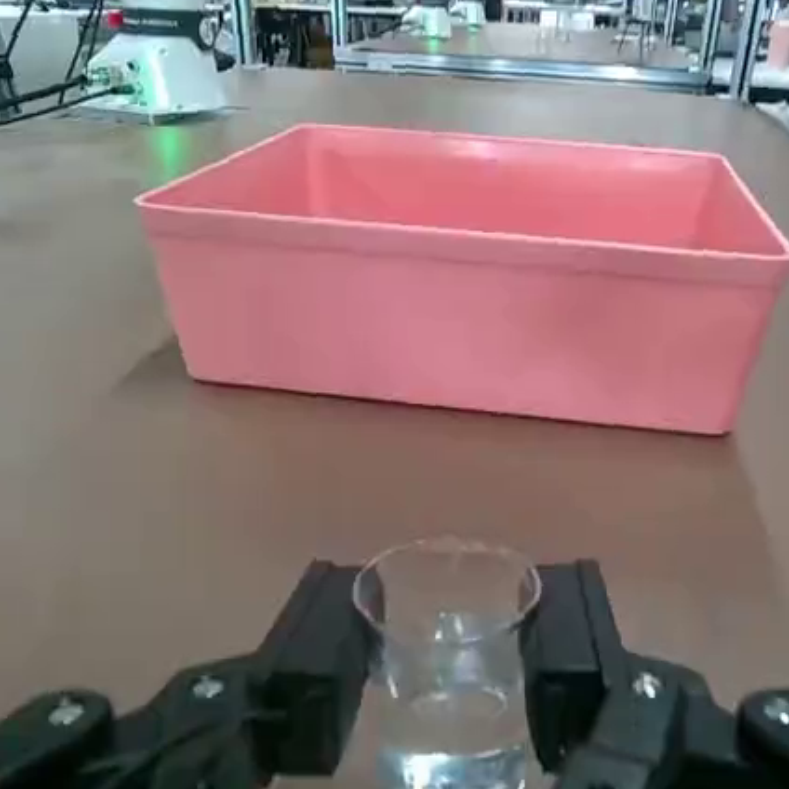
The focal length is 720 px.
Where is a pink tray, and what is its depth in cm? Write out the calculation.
Pixel: (529, 278)
Opposite edges: (151, 239), (775, 300)
Apparent size = √((775 - 151)² + (300 - 239)²) = 627 px
True size ≈ 30.1 cm
Distance = focal length · true size / apparent size = 720 · 30.1 / 627 = 34.6 cm
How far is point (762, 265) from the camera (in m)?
0.321
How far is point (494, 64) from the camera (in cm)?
222.0
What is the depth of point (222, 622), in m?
0.253
